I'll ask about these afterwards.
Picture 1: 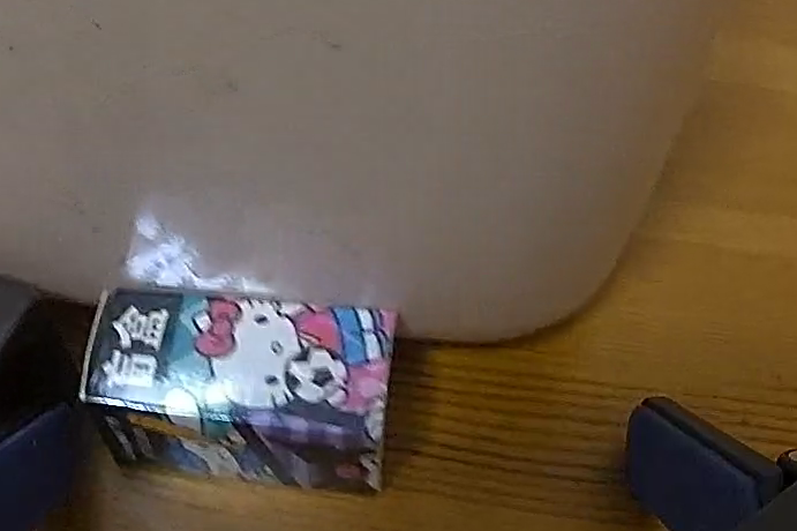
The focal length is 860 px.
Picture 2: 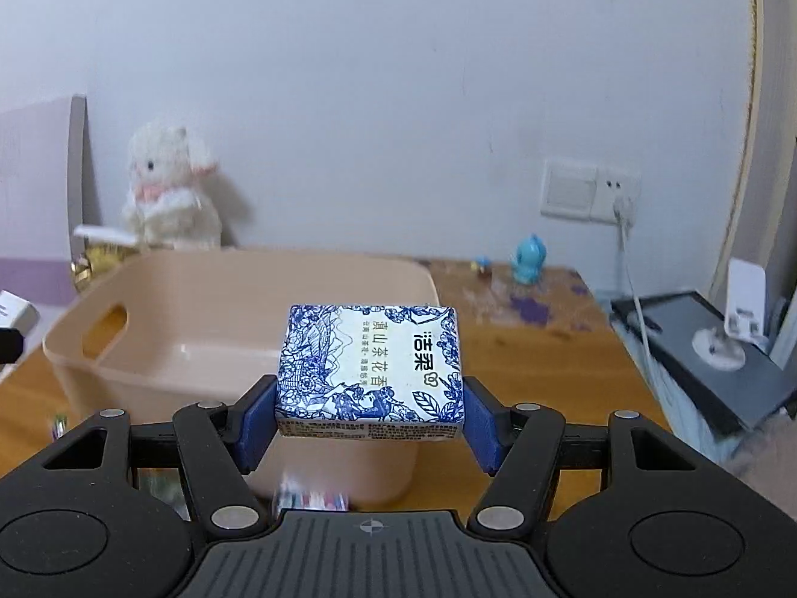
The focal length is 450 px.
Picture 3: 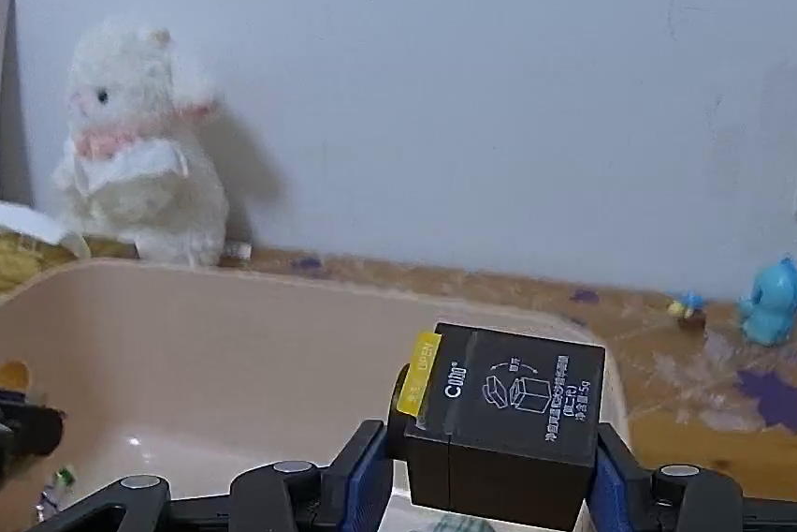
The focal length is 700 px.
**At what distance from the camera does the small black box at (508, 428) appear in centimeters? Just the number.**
12.7

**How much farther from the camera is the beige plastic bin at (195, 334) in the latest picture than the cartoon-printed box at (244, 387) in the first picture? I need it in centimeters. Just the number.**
20.7

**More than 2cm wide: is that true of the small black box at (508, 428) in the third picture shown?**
yes

